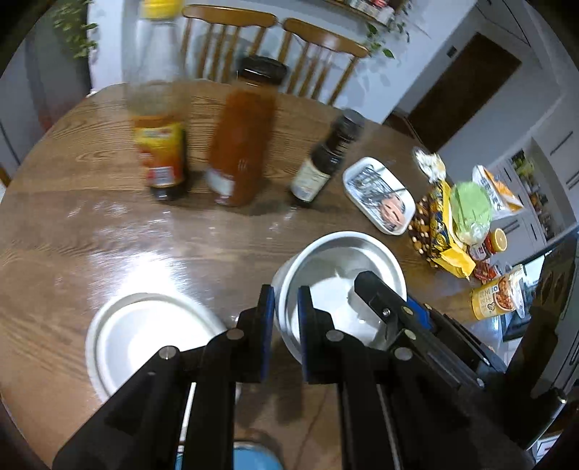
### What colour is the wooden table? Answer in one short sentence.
The table is brown.

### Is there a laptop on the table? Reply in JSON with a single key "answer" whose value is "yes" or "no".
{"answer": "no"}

### When you look at this photo, can you tell me which of the two, point (375, 109) or the white plate seen at (145, 336), is positioned farther away from the camera that took it?
Point (375, 109).

### At what distance from the camera does the deep white bowl seen at (337, 268) appear?
About 15.8 centimetres.

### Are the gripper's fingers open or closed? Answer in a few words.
Open, with fingers apart

